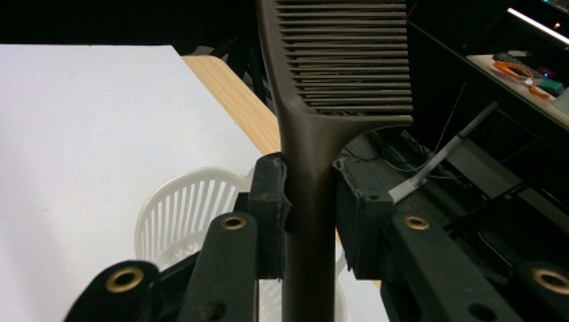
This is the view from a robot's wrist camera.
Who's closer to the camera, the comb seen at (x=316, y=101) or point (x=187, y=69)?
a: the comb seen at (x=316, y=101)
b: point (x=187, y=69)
a
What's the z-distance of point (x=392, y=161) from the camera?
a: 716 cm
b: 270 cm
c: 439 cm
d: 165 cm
d
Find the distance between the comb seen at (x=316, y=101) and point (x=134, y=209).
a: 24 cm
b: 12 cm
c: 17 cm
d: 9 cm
a
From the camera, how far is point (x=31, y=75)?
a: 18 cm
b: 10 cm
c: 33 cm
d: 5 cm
c
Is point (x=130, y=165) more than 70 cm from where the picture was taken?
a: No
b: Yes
a
